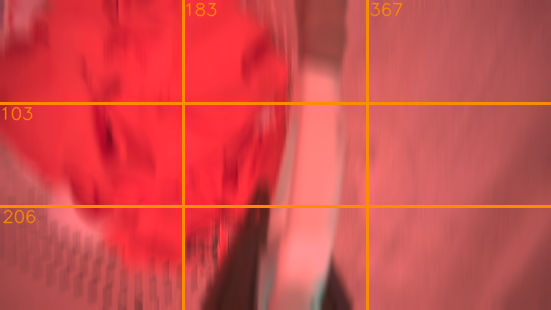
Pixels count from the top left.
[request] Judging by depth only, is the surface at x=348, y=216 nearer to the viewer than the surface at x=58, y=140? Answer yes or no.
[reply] no
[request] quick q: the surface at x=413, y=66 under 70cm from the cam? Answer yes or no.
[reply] yes
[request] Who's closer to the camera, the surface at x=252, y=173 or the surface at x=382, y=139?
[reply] the surface at x=252, y=173
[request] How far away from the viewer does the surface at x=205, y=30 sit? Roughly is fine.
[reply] around 13cm
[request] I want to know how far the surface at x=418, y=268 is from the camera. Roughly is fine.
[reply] around 42cm
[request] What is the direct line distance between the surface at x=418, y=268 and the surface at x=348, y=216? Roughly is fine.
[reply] around 18cm
